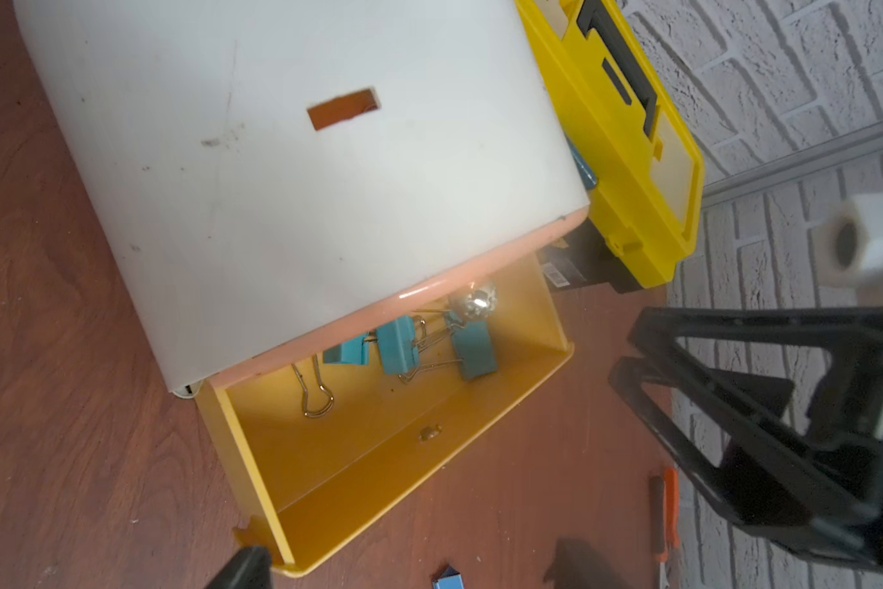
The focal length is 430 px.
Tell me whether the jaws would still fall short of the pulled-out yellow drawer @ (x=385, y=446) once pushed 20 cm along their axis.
No
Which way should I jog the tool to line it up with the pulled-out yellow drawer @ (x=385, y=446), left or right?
Left
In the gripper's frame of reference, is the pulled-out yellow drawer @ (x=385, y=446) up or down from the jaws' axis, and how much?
10.6 cm down
